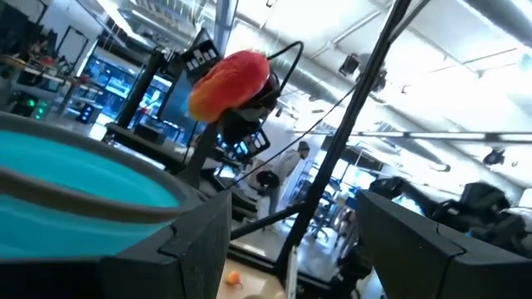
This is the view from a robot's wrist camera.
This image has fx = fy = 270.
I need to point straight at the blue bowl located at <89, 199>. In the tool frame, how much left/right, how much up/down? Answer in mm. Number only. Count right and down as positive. [-116, 25]
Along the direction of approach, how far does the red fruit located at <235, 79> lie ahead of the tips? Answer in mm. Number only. 205
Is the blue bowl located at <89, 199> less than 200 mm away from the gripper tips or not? yes
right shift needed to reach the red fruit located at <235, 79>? no
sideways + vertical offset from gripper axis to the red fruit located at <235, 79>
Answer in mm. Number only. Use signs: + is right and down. [-46, -30]
